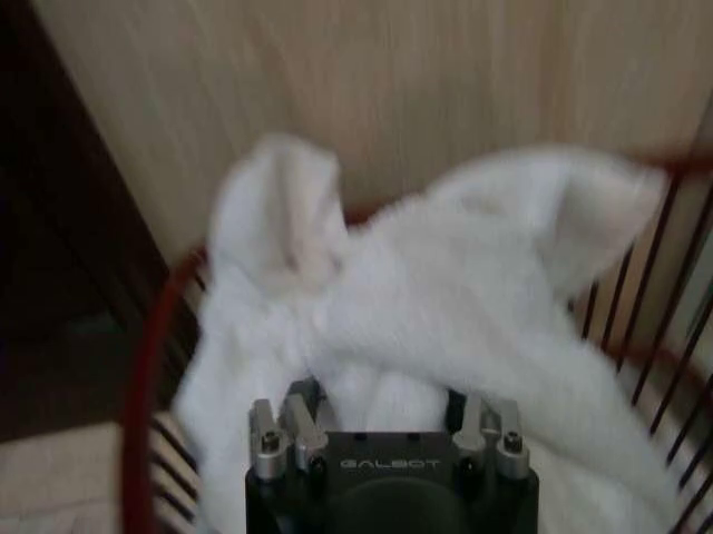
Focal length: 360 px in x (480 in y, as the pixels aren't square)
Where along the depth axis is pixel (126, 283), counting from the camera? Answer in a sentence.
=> The camera is separated from pixel (126, 283) by 33.6cm.
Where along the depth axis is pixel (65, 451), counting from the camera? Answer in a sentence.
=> The camera is separated from pixel (65, 451) by 66.5cm.
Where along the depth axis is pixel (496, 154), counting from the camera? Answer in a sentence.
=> The camera is separated from pixel (496, 154) by 30.5cm.
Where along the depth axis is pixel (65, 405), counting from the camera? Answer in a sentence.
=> The camera is separated from pixel (65, 405) by 63.5cm.
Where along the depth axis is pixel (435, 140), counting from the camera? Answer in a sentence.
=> The camera is separated from pixel (435, 140) by 29.7cm.
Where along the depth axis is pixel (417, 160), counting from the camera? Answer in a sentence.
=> The camera is separated from pixel (417, 160) by 30.4cm.
